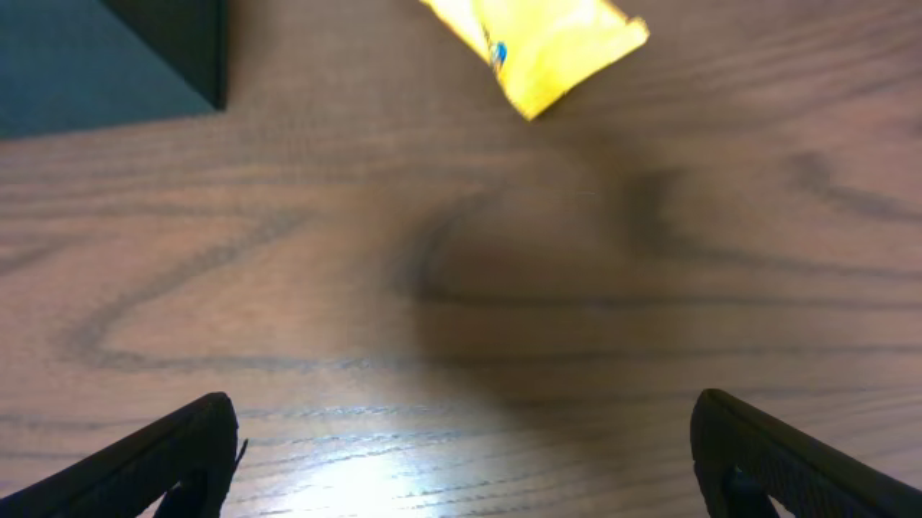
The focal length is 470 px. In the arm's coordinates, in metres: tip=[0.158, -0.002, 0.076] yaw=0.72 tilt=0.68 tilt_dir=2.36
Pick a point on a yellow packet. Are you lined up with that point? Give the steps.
Yellow packet: pixel (545, 41)
Spot straight below the gripper: (470, 404)
Error right in the picture: about 0.031 m
Error up in the picture: about 0.138 m
Picture right, in the arm's axes = (cos(yaw), sin(yaw)) = (cos(0.72), sin(0.72)) = (0.752, 0.659)
Picture up, in the arm's axes = (-sin(yaw), cos(yaw)) = (-0.659, 0.752)
Move = error right * picture right + error up * picture up = 0.031 * (0.752, 0.659) + 0.138 * (-0.659, 0.752) = (-0.068, 0.124) m
Goal = tip + move = (0.158, -0.002) + (-0.068, 0.124) = (0.090, 0.122) m
Length of the move = sqrt((-0.068)^2 + 0.124^2) = 0.141 m
Lined up (within 0.02 m)? 0.141 >= 0.02, so no
